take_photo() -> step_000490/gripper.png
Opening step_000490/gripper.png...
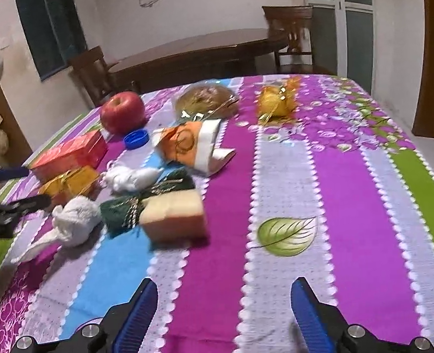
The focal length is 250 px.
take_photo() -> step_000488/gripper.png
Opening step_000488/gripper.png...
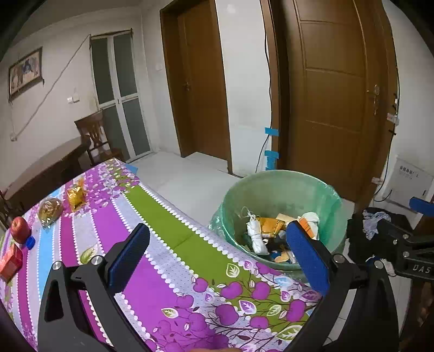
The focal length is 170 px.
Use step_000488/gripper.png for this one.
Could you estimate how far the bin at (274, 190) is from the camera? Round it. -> Maybe 16 in.
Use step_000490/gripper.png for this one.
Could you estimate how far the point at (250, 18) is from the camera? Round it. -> Looks like 74 in.
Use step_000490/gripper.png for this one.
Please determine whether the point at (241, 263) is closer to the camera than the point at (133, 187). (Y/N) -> Y.
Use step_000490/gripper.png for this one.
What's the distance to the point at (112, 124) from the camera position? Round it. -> 15 in.
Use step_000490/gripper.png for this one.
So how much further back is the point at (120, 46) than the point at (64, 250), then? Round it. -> The point at (120, 46) is 76 in farther back.
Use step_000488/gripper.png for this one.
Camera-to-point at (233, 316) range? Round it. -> The depth is 5 in.
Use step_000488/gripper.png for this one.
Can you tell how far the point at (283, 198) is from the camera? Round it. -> Looks like 16 in.
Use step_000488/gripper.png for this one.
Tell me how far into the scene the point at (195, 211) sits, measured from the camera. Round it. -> Around 54 in.
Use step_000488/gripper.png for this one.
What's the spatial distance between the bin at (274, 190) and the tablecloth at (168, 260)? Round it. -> Best guess: 12 in.
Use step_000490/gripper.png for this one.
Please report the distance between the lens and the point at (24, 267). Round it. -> About 8 in.
